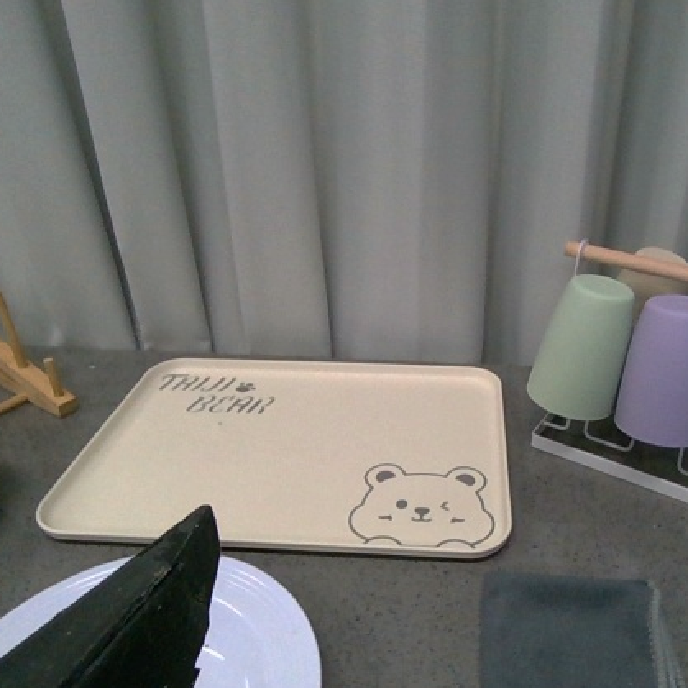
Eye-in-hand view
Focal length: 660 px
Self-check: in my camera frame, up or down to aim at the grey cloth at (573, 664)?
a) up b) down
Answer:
b
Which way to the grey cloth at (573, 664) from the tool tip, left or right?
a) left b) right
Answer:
b
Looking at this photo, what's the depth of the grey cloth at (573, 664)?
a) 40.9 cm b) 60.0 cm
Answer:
a
